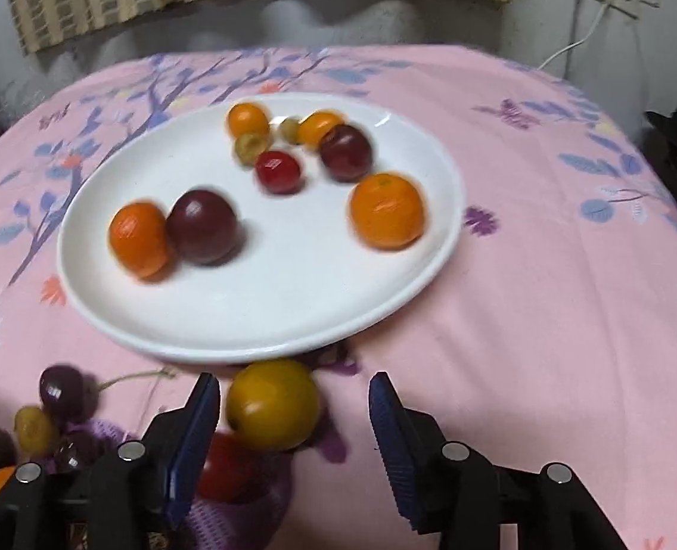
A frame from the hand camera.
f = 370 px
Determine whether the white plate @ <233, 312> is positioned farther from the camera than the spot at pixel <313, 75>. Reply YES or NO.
NO
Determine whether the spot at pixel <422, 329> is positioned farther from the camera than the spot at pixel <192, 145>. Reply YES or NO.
NO
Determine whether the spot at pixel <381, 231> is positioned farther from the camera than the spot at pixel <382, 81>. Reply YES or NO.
NO
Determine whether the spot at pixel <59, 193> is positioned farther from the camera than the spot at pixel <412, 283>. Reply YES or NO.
YES
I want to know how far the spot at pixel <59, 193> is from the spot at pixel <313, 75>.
Approximately 0.306 m
